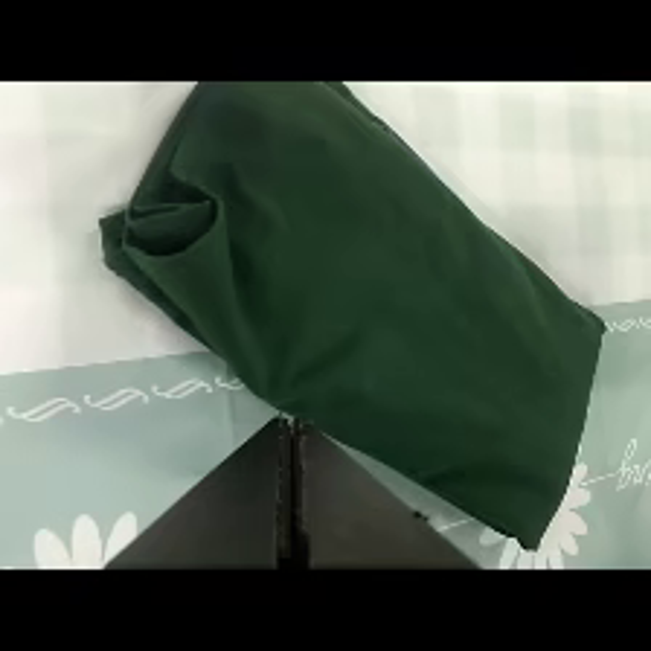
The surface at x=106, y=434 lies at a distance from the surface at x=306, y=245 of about 14.6 cm.
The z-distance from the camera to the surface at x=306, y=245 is 38.7 cm.
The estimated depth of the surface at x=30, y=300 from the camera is 32.4 cm.
